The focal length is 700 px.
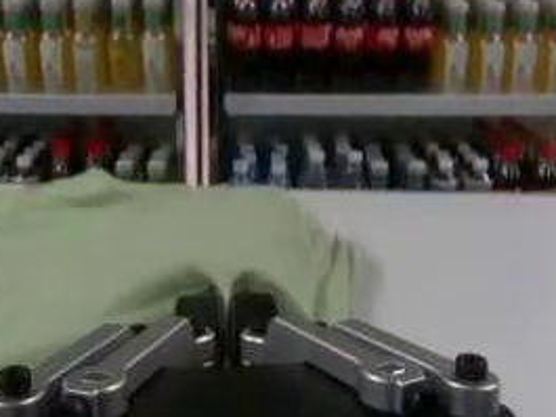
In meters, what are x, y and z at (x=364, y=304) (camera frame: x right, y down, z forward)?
(0.056, 0.063, 0.462)

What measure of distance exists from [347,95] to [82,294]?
41.15 inches

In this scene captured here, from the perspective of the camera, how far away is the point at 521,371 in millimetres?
396

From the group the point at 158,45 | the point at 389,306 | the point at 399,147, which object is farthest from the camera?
the point at 399,147

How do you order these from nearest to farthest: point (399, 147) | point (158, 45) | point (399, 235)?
point (399, 235) → point (158, 45) → point (399, 147)

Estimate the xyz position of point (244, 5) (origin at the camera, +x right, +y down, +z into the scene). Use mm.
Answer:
(-69, -412, 1401)

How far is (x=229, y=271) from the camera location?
490 mm

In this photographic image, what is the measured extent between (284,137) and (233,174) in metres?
0.228

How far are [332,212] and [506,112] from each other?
0.967 metres

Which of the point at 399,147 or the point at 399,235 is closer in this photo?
the point at 399,235

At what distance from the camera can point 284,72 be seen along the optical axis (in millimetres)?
1460

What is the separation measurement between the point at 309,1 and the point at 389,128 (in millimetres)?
431

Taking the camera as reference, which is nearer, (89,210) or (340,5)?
(89,210)

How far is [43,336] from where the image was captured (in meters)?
0.398

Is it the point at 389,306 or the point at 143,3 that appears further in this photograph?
the point at 143,3

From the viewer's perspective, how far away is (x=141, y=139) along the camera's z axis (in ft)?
5.412

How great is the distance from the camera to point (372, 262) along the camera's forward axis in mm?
522

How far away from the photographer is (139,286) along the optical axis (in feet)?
1.497

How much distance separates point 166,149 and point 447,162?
24.66 inches

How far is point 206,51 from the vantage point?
4.301ft

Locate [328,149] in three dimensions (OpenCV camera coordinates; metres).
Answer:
(0.114, -0.136, 1.610)

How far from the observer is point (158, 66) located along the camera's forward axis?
1426 mm

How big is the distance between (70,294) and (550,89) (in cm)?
127.2
